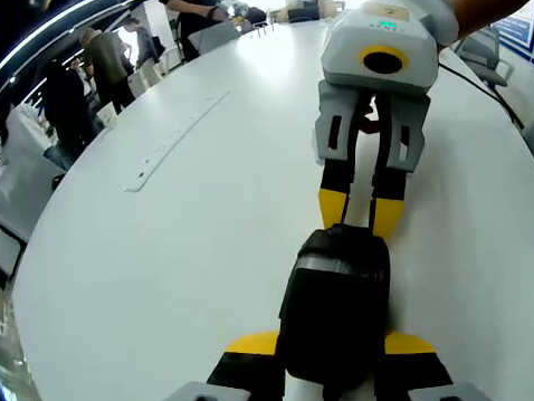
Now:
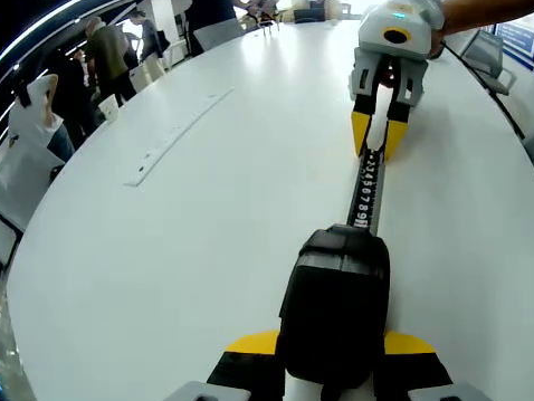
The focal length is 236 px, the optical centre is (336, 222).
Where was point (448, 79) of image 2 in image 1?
[445, 73]
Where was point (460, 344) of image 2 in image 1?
[464, 339]
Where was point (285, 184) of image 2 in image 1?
[284, 185]
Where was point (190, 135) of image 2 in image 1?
[189, 139]
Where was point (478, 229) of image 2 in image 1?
[479, 223]
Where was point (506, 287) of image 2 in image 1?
[509, 281]
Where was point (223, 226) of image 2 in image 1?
[224, 228]
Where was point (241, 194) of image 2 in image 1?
[241, 196]
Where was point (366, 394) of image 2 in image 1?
[367, 394]
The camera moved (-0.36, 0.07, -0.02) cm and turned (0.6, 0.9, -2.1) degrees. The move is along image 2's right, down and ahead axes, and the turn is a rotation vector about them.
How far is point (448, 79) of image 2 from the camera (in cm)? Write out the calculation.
Match in image 1: (445, 73)
Lens distortion: too large to triangulate
Depth ≈ 46.2 cm
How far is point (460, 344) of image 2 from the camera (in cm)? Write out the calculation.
Match in image 1: (464, 339)
Lens distortion: too large to triangulate
Depth ≈ 15.4 cm
